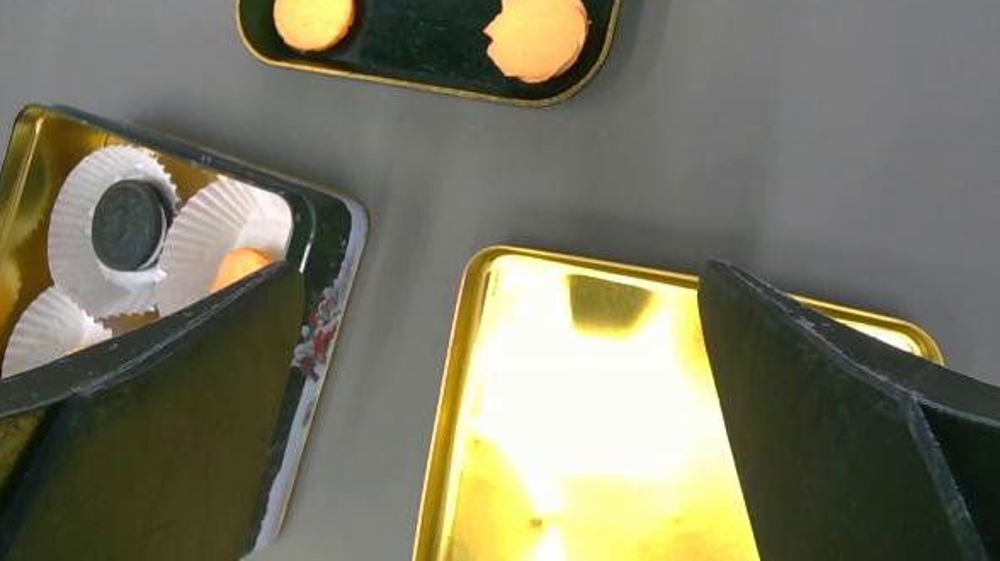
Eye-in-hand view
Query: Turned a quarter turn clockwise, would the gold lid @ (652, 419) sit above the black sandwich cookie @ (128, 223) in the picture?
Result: no
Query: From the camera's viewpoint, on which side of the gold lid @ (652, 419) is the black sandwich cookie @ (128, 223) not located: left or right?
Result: right
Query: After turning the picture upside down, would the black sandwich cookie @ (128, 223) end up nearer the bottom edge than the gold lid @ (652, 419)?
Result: yes
